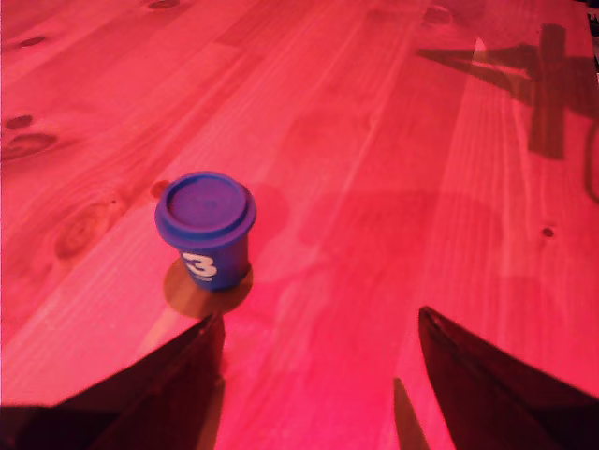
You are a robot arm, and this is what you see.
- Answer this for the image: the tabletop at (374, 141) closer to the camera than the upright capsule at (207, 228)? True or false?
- false
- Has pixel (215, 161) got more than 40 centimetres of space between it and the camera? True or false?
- false
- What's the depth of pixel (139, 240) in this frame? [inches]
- 7.7 inches
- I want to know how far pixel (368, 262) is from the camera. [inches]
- 7.4 inches
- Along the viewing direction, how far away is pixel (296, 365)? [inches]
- 6.2 inches
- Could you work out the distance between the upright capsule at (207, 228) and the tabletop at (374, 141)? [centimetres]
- 13.7 centimetres
